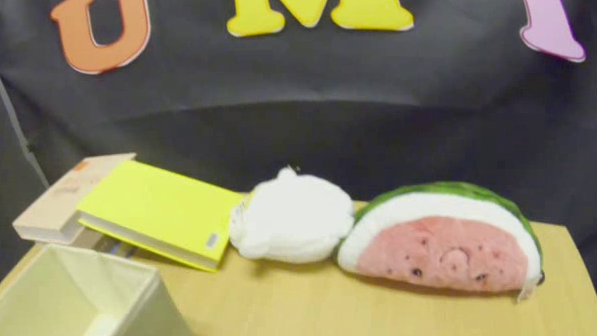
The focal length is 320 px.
So is the spot at <154, 103> further from the camera than 0.45 meters, would you say? Answer in JSON. Answer: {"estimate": true}
So is the spot at <346, 49> further from the camera than 0.7 meters, would you say? Answer in JSON. Answer: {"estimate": false}
So is the spot at <434, 262> further from the camera than 0.2 meters, would you say? Answer in JSON. Answer: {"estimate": true}
So is the spot at <504, 70> further from the camera than 0.2 meters, would you say? Answer in JSON. Answer: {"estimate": true}
So is the spot at <433, 114> further from the camera than 0.98 meters, would you say? Answer in JSON. Answer: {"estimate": false}
